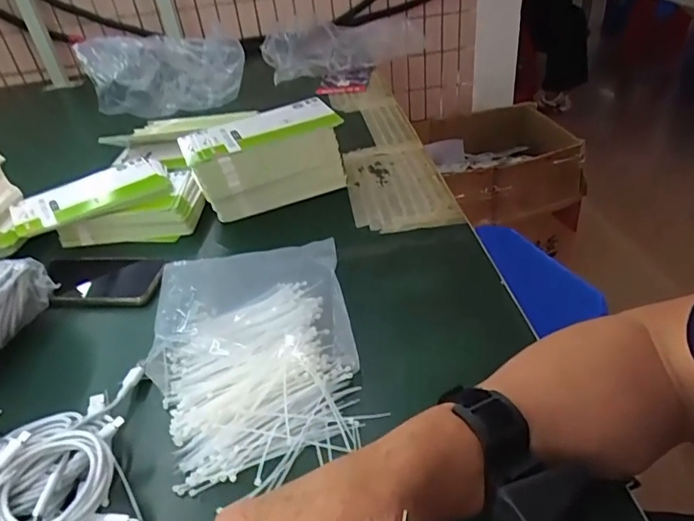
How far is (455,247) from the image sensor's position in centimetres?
56.0

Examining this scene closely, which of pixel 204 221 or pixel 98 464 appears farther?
pixel 204 221

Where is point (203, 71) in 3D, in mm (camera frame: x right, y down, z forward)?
(-265, -348, 930)

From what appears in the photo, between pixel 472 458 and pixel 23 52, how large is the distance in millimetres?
1276

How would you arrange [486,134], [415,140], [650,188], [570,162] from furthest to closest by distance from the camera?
1. [650,188]
2. [486,134]
3. [570,162]
4. [415,140]

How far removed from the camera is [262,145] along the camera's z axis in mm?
577

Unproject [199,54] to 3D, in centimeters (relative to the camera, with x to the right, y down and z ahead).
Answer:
(-26.8, -37.5, 92.0)

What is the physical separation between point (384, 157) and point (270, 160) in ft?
0.650

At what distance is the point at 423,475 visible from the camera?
26.5 centimetres

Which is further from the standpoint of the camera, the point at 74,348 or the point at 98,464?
the point at 74,348

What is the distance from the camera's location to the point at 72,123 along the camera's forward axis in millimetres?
1035

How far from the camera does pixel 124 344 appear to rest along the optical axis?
0.555m

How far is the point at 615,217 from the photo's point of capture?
1.381 meters

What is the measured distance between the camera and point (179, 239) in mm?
639

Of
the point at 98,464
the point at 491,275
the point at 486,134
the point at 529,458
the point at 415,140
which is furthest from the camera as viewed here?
the point at 486,134

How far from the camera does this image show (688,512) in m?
0.477

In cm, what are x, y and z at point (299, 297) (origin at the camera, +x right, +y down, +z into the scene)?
(-4.8, 3.8, 50.9)

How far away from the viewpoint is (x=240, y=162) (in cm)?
58.0

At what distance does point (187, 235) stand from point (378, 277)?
26.0 cm

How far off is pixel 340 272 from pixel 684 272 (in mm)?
1352

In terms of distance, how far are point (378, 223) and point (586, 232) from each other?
973 millimetres

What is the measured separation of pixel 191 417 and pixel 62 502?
0.100 m
